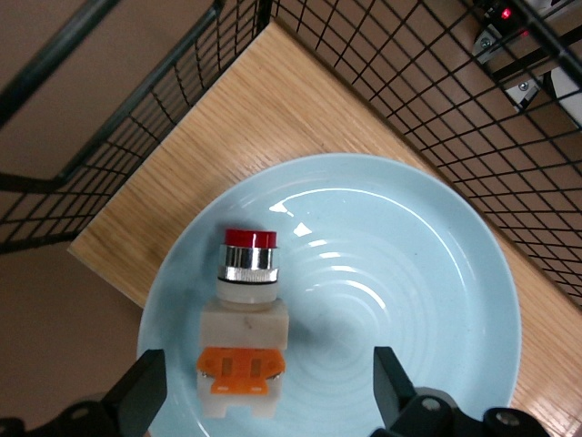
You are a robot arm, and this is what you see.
depth reading for point (356, 267) - 7 inches
point (398, 274) depth - 7 inches
depth to point (64, 387) - 12 inches
point (521, 421) z distance from camera - 4 inches
